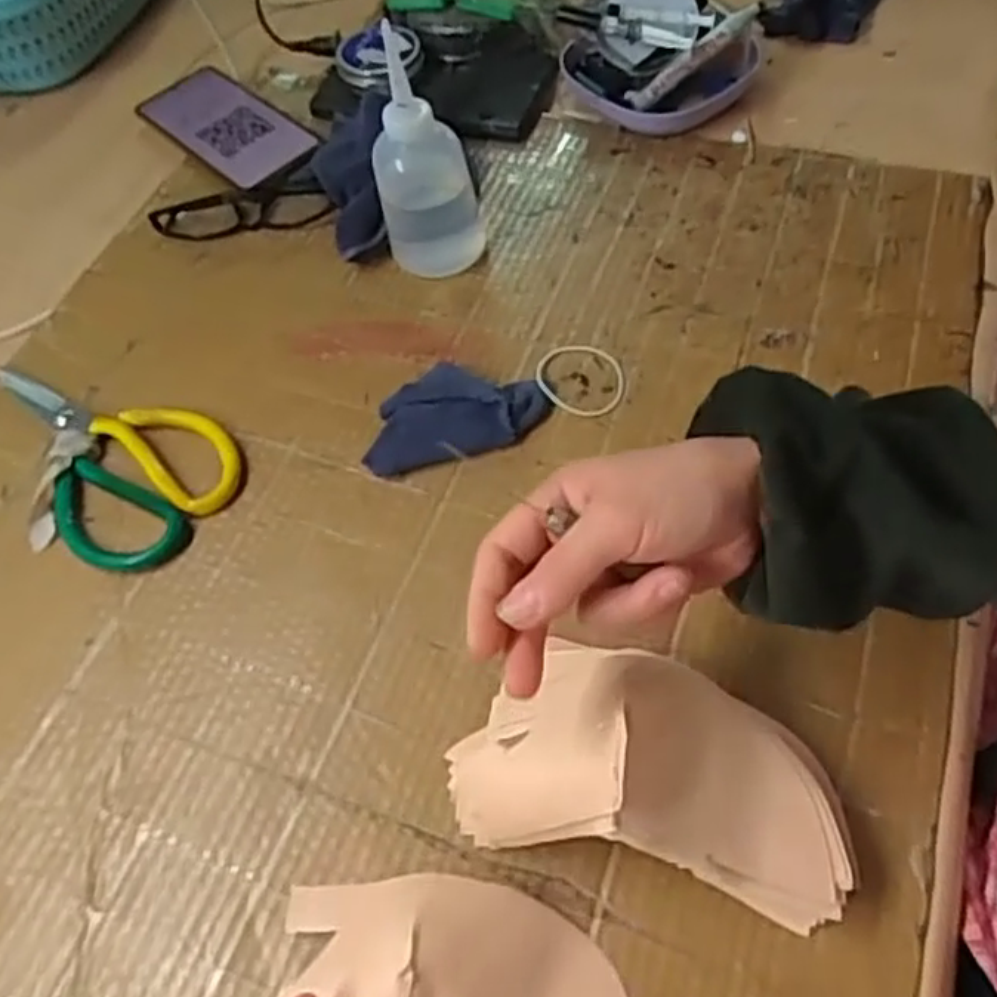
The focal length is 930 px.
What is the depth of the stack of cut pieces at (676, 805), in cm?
40.9
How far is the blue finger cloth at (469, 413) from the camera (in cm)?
56.2
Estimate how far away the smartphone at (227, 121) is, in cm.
73.4
